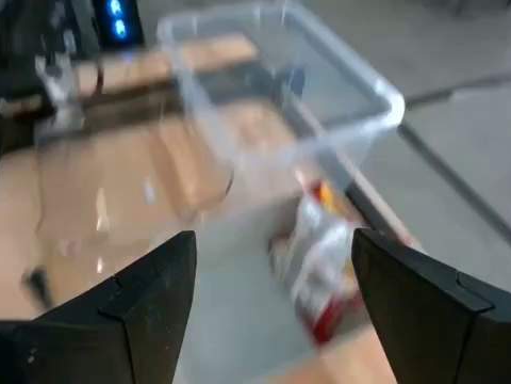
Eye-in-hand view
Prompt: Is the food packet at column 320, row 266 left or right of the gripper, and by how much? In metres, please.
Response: 0.047 metres to the right.

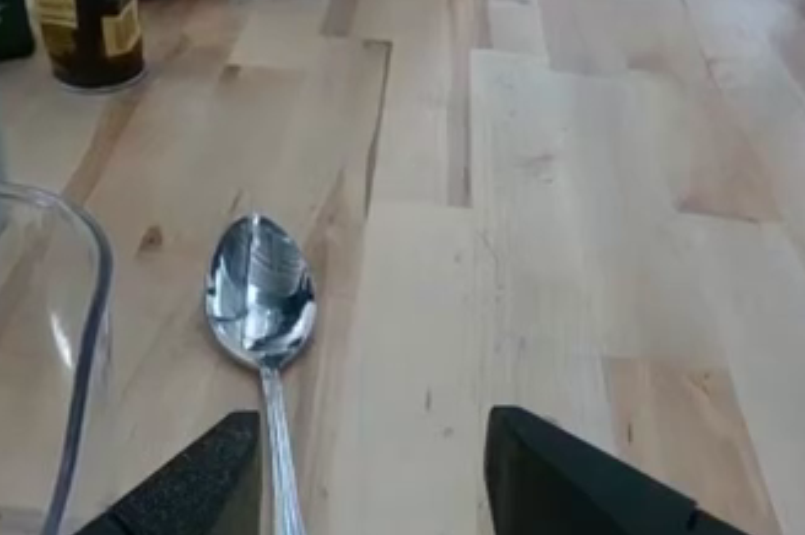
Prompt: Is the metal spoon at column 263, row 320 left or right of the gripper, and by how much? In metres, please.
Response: 0.024 metres to the left.

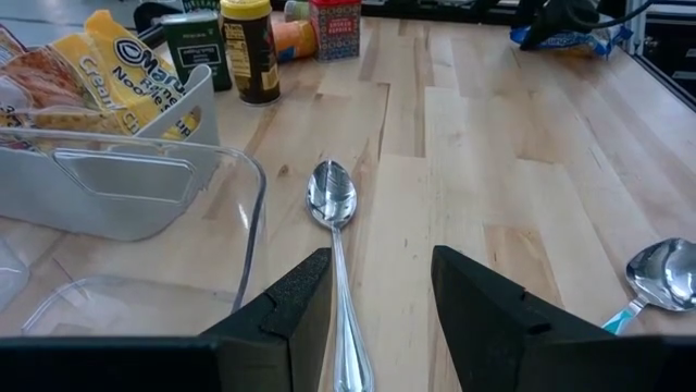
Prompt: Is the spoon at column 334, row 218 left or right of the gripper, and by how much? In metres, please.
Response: 0.023 metres to the left.

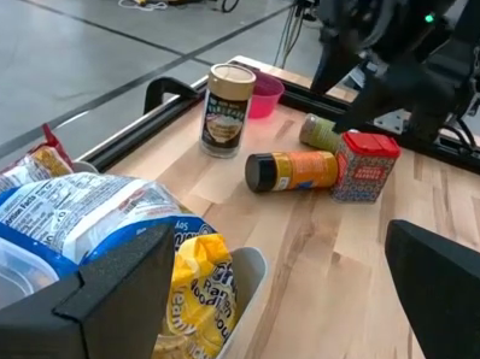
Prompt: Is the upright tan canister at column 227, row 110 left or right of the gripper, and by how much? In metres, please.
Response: 0.035 metres to the left.

